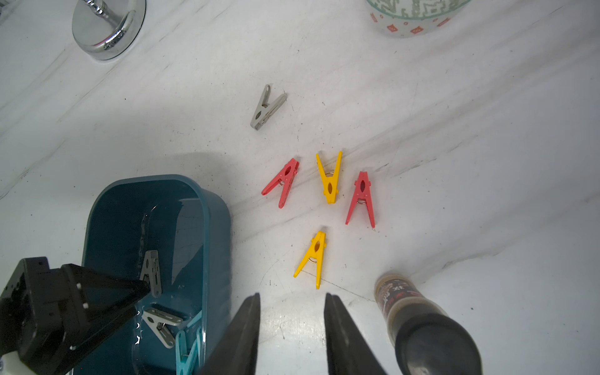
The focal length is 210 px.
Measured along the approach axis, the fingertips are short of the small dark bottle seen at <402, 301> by 3.6 cm.
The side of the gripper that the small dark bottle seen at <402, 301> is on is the right.
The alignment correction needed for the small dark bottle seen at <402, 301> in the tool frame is 7.6 cm to the right and 4.5 cm down.
